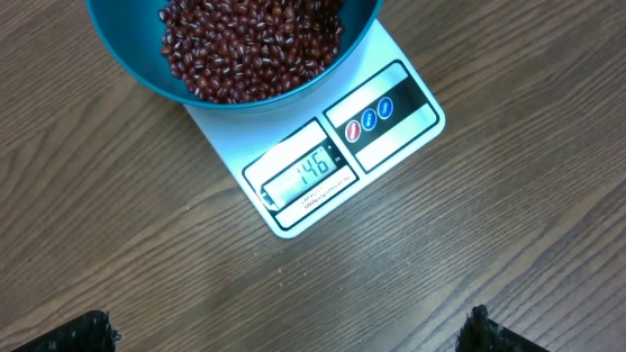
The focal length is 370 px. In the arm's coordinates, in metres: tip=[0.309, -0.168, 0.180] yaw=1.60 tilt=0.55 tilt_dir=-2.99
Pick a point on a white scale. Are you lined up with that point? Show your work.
White scale: at (306, 151)
Going straight down, the gripper lands at: (307, 268)
Error right in the image ~ -0.001 m
Error up in the image ~ 0.086 m
Image right, in the arm's axes = (cos(yaw), sin(yaw)) = (cos(1.60), sin(1.60)) = (-0.029, 1.000)
Image up, in the arm's axes = (-sin(yaw), cos(yaw)) = (-1.000, -0.029)
Move = error right * image right + error up * image up = -0.001 * (-0.029, 1.000) + 0.086 * (-1.000, -0.029) = (-0.086, -0.003) m
Target = tip + move = (0.309, -0.168) + (-0.086, -0.003) = (0.223, -0.171) m
Distance to move = sqrt((-0.086)**2 + (-0.003)**2) = 0.086 m
Lined up (within 0.02 m)? 0.086 >= 0.02, so no
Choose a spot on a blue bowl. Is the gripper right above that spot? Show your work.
Blue bowl: at (128, 26)
Going straight down, the gripper lands at: (307, 268)
Error right in the image ~ -0.111 m
Error up in the image ~ 0.152 m
Image right, in the arm's axes = (cos(yaw), sin(yaw)) = (cos(1.60), sin(1.60)) = (-0.029, 1.000)
Image up, in the arm's axes = (-sin(yaw), cos(yaw)) = (-1.000, -0.029)
Move = error right * image right + error up * image up = -0.111 * (-0.029, 1.000) + 0.152 * (-1.000, -0.029) = (-0.149, -0.115) m
Target = tip + move = (0.309, -0.168) + (-0.149, -0.115) = (0.160, -0.283) m
Distance to move = sqrt((-0.149)**2 + (-0.115)**2) = 0.188 m
Lined up (within 0.02 m)? 0.188 >= 0.02, so no
